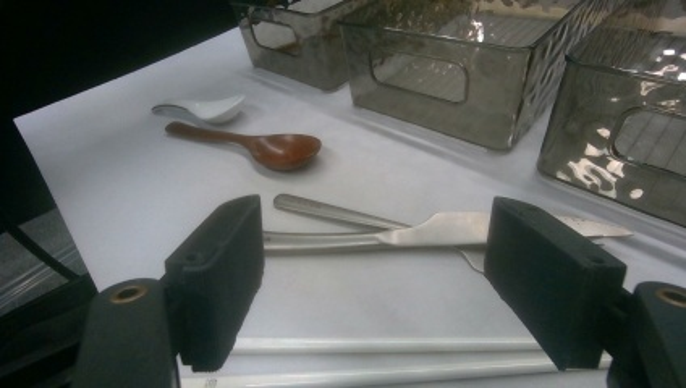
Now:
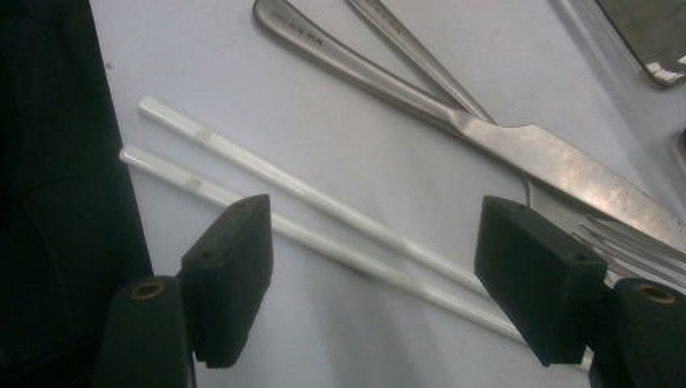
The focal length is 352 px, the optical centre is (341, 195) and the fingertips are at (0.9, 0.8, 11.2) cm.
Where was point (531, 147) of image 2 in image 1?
[444, 227]
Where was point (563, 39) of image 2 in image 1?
[429, 157]
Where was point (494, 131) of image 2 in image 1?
[413, 231]
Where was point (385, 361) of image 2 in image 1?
out of view
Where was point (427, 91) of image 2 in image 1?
[354, 231]
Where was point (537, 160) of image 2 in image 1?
[454, 233]
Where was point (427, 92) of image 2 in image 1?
[355, 232]
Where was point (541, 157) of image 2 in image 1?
[454, 230]
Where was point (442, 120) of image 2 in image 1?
[374, 244]
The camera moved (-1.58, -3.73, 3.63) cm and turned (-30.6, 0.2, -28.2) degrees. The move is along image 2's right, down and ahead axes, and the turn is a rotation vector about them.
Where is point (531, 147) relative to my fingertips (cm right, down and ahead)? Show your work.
In image 1: (444, 227)
Lens distortion: small
With the camera's turn undone = (444, 227) rotated by (30.6, -0.2, 28.2) degrees = (468, 87)
Disparity in x = 468 − 531 = -63 px
Pixels from centre = 468 − 341 = 127 px
Depth = (focal length × move right − pixels from centre × move ahead) ÷ disparity = (352 × (-1.58) − 127 × 3.63) ÷ (-63) = (-556.16 − 461.01) ÷ (-63) = -1017.17 ÷ (-63) = 16.1 cm
Right of the camera = (x − centre x) × depth ÷ focal length = (531 − 341) × 16.1 ÷ 352 = 8.7 cm
Down from the camera = (y − centre y) × depth ÷ focal length = (147 − 195) × 16.1 ÷ 352 = -2.2 cm
Offset = (right, down, depth) − fingertips = (8.7, -2.2, 16.1) − (0.9, 0.8, 11.2) = (7.8, -3.0, 4.9) cm
Between the fingers? no
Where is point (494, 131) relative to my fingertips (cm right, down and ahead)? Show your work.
In image 1: (413, 231)
Lens distortion: small
With the camera's turn undone = (413, 231) rotated by (30.6, -0.2, 28.2) degrees = (437, 75)
Disparity in x = 437 − 494 = -57 px
Pixels from centre = 437 − 341 = 96 px
Depth = (focal length × move right − pixels from centre × move ahead) ÷ disparity = (352 × (-1.58) − 96 × 3.63) ÷ (-57) = (-556.16 − 348.48) ÷ (-57) = -904.64 ÷ (-57) = 15.9 cm
Right of the camera = (x − centre x) × depth ÷ focal length = (494 − 341) × 15.9 ÷ 352 = 6.9 cm
Down from the camera = (y − centre y) × depth ÷ focal length = (131 − 195) × 15.9 ÷ 352 = -2.9 cm
Offset = (right, down, depth) − fingertips = (6.9, -2.9, 15.9) − (0.9, 0.8, 11.2) = (6.0, -3.7, 4.7) cm
Between the fingers? no
